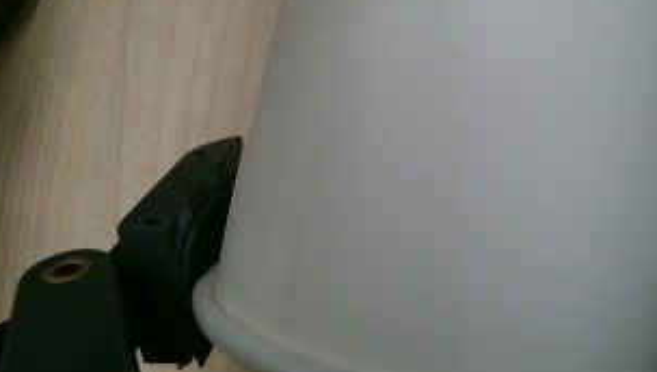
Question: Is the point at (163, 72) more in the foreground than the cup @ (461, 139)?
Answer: No

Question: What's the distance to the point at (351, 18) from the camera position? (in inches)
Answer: 2.1 inches or so.

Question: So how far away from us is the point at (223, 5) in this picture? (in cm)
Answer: Roughly 15.3 centimeters.

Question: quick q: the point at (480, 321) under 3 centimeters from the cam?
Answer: No

